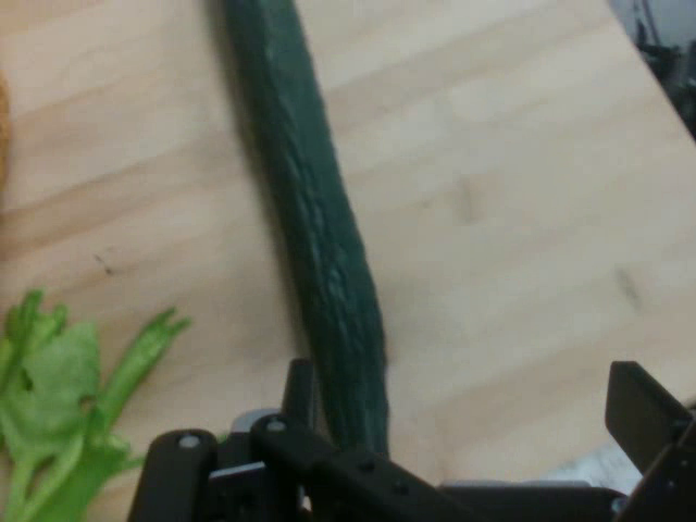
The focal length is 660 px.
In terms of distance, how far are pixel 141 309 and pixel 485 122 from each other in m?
0.198

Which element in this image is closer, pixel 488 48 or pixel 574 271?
pixel 574 271

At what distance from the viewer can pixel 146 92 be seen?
13.63 inches

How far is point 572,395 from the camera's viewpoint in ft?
1.018

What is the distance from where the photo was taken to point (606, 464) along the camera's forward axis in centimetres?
30.7

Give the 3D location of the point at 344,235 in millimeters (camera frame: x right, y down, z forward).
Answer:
(-2, -12, 309)

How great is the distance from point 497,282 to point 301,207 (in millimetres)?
103

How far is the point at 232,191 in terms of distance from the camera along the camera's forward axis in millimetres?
333

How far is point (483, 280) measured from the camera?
1.062 feet

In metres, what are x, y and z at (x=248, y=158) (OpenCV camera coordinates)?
(-0.051, -0.053, 0.338)

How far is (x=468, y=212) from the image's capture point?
0.332 metres

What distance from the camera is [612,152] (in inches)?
13.49

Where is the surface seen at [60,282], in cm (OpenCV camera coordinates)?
(-13.8, 1.1, 31.9)

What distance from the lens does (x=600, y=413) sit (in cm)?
30.8

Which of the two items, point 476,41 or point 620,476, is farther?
point 476,41

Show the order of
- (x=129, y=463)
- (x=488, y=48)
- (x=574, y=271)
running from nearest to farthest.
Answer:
(x=129, y=463), (x=574, y=271), (x=488, y=48)

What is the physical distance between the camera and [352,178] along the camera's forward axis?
33.5 centimetres

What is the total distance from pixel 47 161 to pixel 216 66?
9.9 cm

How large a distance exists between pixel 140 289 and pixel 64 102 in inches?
4.31

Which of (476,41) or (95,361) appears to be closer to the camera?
(95,361)

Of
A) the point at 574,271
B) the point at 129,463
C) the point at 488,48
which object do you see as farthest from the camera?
the point at 488,48

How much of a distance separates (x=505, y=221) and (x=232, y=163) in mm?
142

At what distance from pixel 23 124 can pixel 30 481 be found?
6.92 inches
